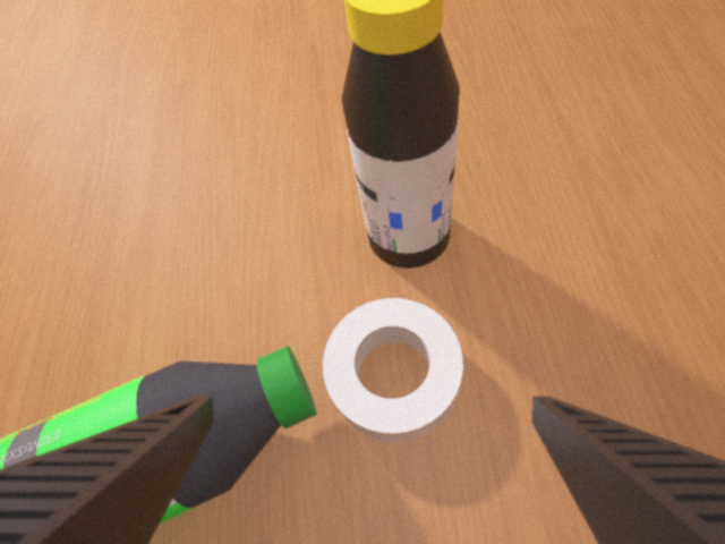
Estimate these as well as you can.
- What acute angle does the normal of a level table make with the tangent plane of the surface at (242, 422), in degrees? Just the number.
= 44
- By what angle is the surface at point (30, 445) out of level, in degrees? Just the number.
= 22
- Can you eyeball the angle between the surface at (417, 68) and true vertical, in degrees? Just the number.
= 18
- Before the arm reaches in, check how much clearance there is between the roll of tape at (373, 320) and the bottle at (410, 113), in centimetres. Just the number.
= 2.6
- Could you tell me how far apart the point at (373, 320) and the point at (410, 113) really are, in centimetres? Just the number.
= 9.1
